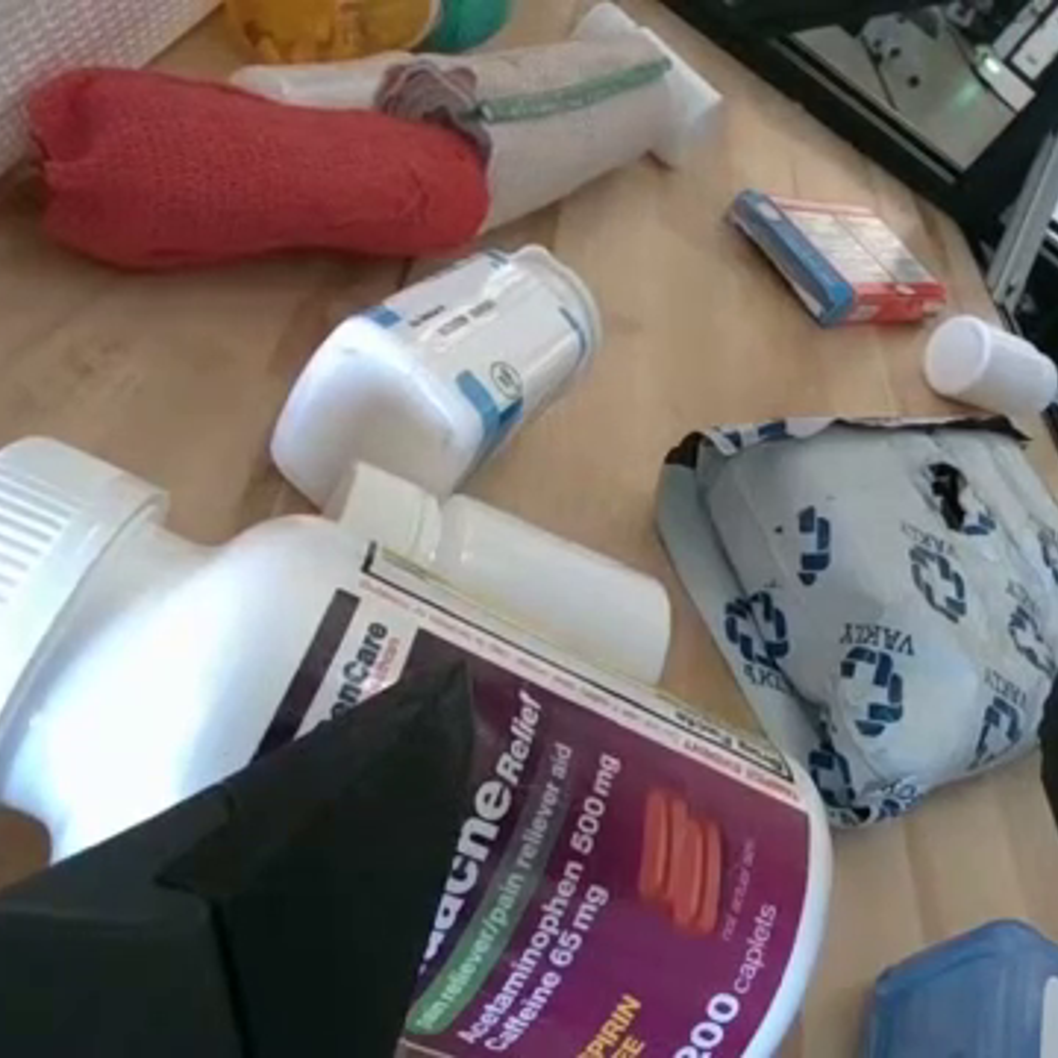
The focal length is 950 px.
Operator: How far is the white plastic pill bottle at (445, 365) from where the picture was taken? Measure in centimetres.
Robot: 21.2
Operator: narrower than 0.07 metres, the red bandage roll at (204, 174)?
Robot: Yep
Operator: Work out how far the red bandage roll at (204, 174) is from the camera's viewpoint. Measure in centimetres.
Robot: 22.3
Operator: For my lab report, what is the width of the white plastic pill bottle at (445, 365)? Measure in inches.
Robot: 1.6
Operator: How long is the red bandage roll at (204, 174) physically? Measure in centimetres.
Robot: 11.6
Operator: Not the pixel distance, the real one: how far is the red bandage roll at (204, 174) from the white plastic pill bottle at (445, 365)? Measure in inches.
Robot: 3.0
